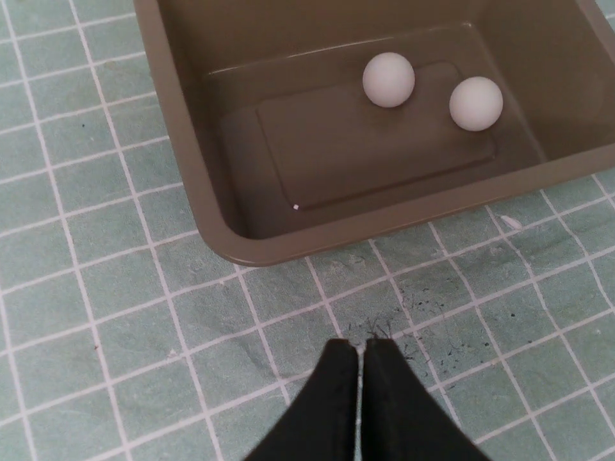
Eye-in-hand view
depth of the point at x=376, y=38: 18.9in.
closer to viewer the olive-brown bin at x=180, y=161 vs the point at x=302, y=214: The olive-brown bin at x=180, y=161.
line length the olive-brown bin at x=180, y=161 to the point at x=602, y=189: 12.7in.
